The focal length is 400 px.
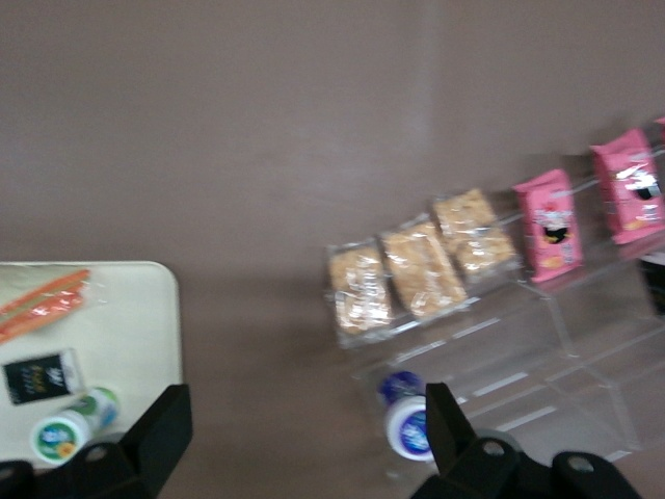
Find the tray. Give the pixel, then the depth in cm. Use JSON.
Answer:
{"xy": [125, 312], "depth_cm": 51.1}

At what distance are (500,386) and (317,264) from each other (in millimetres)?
298

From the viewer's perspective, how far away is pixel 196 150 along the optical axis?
50.0cm

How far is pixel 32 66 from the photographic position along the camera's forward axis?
0.485 m

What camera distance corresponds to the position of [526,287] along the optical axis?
20.71 inches

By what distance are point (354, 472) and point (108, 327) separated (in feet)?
1.245

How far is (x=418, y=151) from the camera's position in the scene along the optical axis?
1.675 feet

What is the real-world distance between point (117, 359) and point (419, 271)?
1.318ft

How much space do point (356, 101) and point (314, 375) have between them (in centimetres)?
35.9

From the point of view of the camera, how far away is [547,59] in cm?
50.8

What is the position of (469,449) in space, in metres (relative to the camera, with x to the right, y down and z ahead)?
(0.032, 0.048, 0.095)

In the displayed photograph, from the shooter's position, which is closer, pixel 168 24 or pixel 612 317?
pixel 168 24

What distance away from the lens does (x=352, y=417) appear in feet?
1.760

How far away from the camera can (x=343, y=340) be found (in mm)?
470

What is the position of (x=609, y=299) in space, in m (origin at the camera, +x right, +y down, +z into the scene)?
(0.369, 0.067, 0.537)

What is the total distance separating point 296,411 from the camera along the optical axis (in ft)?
1.748

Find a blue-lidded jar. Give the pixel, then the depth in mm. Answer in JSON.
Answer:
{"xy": [410, 422], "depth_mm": 358}
